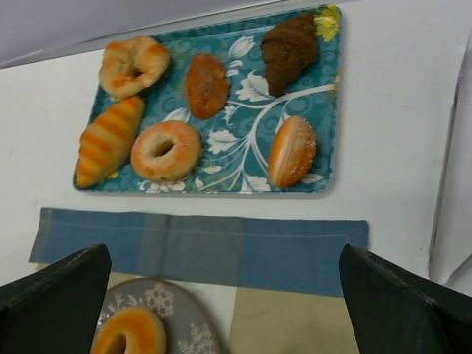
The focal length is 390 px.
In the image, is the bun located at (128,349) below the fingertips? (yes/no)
Yes.
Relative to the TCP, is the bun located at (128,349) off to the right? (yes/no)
no
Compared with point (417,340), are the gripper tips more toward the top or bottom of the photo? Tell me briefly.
The gripper tips are nearer the top of the photo than point (417,340).
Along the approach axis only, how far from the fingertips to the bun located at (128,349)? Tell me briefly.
Close to 6.7 centimeters.
